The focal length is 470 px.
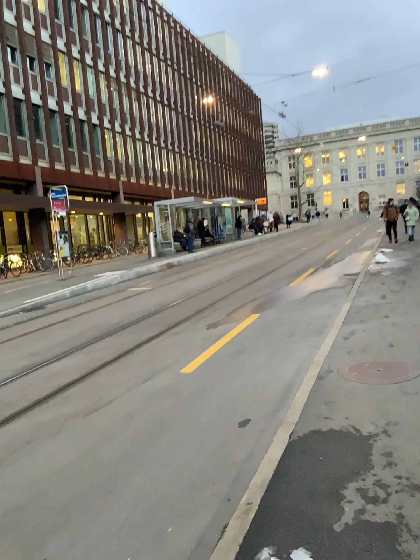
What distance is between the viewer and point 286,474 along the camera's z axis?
2.88 metres

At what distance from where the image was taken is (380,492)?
255cm

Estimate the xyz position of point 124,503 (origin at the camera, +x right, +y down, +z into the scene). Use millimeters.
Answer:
(-529, 1437, 2924)

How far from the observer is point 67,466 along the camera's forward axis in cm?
348

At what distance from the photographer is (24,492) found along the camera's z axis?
3158mm

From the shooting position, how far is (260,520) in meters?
2.47

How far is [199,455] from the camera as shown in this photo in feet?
11.2

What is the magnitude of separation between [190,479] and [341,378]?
1.89m

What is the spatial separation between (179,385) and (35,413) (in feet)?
4.77

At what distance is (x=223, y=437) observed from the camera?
12.0 feet

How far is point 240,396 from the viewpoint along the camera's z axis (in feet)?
14.6

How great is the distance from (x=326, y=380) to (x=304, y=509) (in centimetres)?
198

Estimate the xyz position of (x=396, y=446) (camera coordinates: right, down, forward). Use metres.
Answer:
(1.20, 1.11, 3.01)

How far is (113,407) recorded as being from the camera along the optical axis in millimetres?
4559

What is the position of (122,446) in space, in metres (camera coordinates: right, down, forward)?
(-0.69, 1.37, 3.71)
